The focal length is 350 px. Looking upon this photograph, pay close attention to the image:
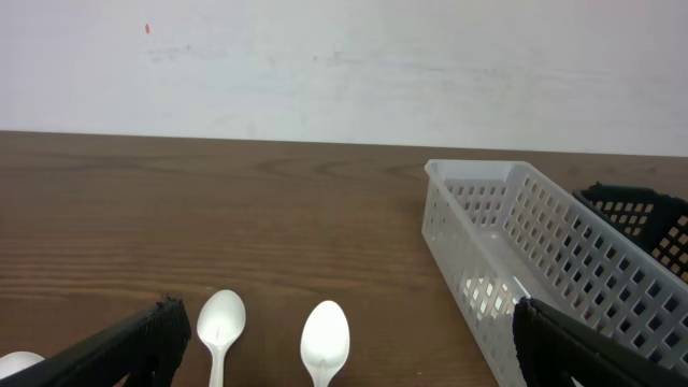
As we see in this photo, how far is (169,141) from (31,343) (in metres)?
0.375

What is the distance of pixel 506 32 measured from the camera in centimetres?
54.6

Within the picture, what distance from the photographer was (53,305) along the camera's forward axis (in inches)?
11.25

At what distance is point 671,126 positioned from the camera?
678 millimetres

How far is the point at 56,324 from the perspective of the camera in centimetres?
27.2

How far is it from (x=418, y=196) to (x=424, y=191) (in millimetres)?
19

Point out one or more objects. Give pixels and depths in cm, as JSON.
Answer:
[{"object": "white basket", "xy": [517, 258], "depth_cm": 39.4}]

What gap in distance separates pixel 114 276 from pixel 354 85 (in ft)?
1.381

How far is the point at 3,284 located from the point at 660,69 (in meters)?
0.955

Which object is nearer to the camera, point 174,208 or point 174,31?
point 174,208

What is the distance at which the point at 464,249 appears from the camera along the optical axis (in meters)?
0.302

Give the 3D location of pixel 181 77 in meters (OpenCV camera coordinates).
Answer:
(-0.254, -0.179, 0.533)

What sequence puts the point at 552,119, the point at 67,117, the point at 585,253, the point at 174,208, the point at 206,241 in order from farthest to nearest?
the point at 552,119 > the point at 67,117 > the point at 174,208 > the point at 206,241 > the point at 585,253

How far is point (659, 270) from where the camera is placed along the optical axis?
253 mm

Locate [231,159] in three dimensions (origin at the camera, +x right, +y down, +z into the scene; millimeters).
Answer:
(-177, -54, 539)

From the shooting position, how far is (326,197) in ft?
1.543

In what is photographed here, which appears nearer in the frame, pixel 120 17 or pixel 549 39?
pixel 120 17

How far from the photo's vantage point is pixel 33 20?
1.555ft
